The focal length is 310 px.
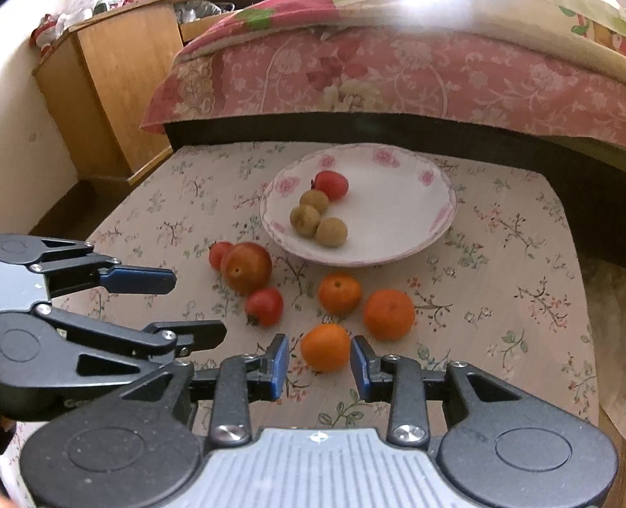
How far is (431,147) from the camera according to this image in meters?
0.351

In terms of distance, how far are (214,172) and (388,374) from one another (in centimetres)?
39.1

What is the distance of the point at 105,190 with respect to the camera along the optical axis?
90.9 cm

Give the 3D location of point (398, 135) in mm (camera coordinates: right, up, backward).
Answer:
(108, 152, -359)

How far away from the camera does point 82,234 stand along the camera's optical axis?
2.839ft

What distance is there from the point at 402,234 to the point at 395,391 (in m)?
0.207

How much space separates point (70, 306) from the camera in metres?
0.275

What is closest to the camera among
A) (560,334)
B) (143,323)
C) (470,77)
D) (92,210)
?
(560,334)

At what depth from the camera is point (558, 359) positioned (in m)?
0.164

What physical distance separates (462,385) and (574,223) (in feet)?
1.354

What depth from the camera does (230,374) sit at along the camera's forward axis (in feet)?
0.272

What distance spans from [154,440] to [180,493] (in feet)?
0.049

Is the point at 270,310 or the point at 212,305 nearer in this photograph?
the point at 270,310

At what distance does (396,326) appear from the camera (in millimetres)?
195

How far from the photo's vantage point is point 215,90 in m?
0.420

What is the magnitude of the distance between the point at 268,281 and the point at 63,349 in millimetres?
193

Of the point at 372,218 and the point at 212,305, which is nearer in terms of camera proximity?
the point at 212,305

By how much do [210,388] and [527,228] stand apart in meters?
0.308

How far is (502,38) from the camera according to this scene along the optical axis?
0.788 feet

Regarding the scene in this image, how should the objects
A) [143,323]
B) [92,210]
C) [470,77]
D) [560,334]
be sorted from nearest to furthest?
[560,334]
[143,323]
[470,77]
[92,210]

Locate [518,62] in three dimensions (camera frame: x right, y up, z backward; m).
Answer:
(0.233, 0.226, -0.240)

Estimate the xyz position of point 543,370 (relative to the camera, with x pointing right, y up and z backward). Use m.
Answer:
(0.167, -0.082, -0.162)

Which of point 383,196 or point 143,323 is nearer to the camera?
point 143,323
